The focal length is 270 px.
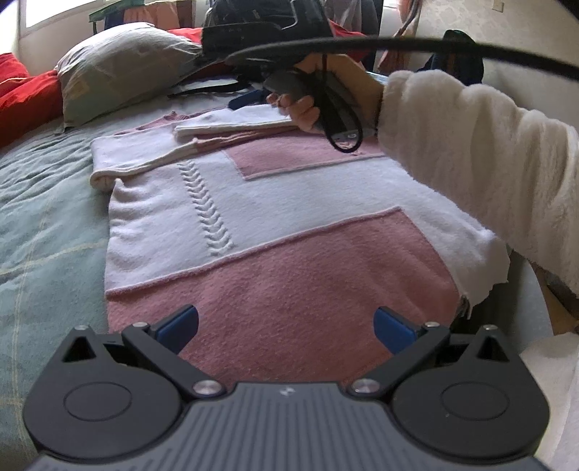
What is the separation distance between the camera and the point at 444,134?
0.19m

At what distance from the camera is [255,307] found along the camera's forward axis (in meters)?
0.19

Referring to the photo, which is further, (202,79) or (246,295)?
(202,79)

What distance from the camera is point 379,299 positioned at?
207mm

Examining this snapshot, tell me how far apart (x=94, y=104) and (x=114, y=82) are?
7.0cm

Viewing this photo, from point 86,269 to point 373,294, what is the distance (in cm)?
24.9

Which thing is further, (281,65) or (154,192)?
(154,192)

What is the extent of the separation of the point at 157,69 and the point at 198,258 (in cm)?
59.1

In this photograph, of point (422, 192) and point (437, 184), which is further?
point (422, 192)

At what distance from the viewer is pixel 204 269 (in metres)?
0.20

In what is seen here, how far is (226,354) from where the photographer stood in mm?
162

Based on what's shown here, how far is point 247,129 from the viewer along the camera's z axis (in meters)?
0.37

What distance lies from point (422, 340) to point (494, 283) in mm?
306

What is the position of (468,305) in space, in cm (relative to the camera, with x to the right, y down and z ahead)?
(20.5, 6.9, 24.9)

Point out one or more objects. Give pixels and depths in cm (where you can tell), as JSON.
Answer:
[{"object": "pink-and-white sweater", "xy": [274, 232], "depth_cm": 23.8}, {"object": "sleeve", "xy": [231, 125], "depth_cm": 36.1}, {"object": "black cable", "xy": [398, 45]}, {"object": "grey pillow", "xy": [119, 69], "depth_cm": 46.2}, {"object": "green bedspread", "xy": [43, 225]}]

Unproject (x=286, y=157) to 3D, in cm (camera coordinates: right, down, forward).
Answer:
(-0.1, -11.0, 33.1)

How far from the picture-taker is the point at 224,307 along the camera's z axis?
0.18m

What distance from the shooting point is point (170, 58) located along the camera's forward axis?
516 millimetres
